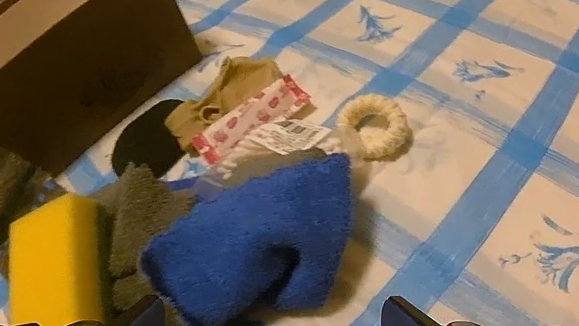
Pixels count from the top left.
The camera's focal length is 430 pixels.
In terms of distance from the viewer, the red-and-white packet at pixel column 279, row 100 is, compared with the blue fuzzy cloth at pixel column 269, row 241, farther.
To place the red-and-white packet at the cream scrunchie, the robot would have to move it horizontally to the right in the image.
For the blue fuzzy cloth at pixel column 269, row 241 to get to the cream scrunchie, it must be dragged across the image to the right.
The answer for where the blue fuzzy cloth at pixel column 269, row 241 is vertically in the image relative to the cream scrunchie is down.
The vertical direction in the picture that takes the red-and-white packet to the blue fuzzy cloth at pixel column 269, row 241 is down.
